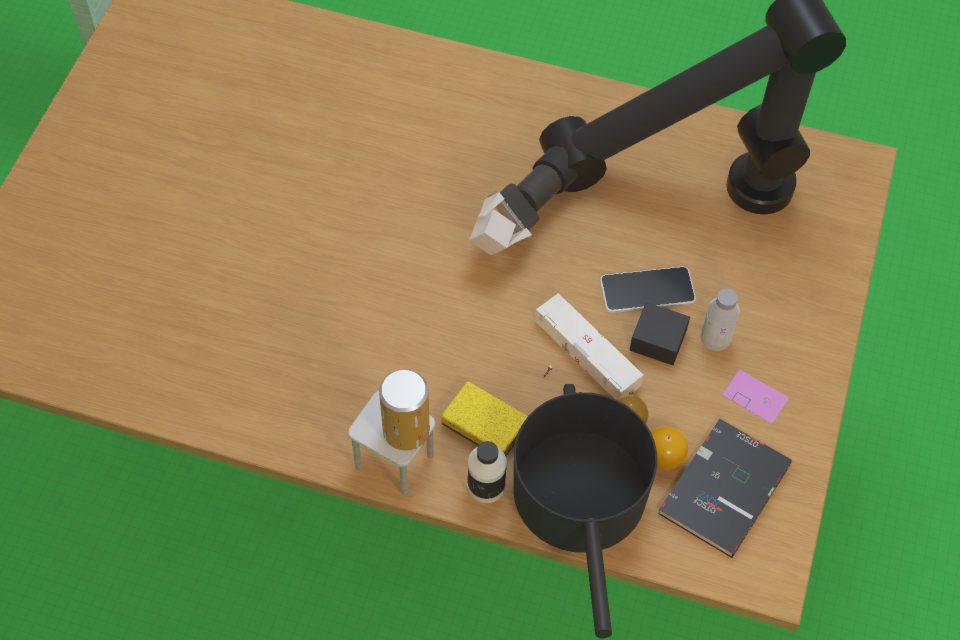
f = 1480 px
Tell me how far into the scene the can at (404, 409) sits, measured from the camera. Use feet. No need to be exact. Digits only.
6

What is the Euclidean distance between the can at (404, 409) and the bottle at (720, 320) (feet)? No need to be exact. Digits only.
2

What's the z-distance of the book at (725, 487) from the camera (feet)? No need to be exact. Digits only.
7

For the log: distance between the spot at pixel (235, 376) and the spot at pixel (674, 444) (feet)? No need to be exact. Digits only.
2

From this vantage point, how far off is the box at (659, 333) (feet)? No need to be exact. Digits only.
7

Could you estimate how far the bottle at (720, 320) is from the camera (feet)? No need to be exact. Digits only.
7

